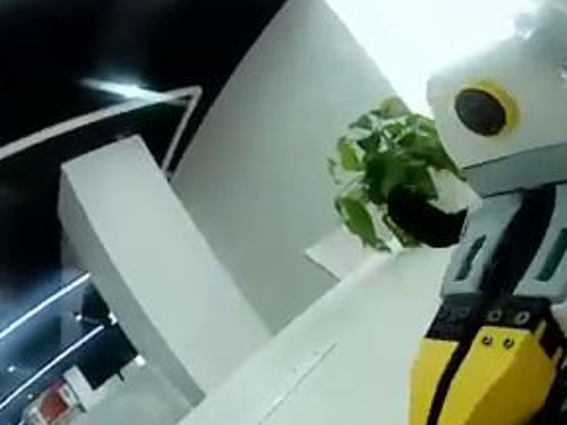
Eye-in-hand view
Q: Please report how much more distance separates the camera from the spot at (270, 227) than from the spot at (564, 402). Use feet. Reply in plain English.
A: Around 11.4 ft, I think.
Q: Please report how much more distance separates the camera from the spot at (56, 284) than from the spot at (58, 197). Use feet. Reply in plain English.
A: Around 3.3 ft, I think.
Q: Please report how much more distance separates the camera from the spot at (125, 154) than from the spot at (225, 357). Use feet. Reply in plain English.
A: Around 1.5 ft, I think.
Q: What's the range from the camera to the spot at (189, 148) in feet? Reply in plain English.
A: The spot at (189, 148) sits about 13.5 ft away.
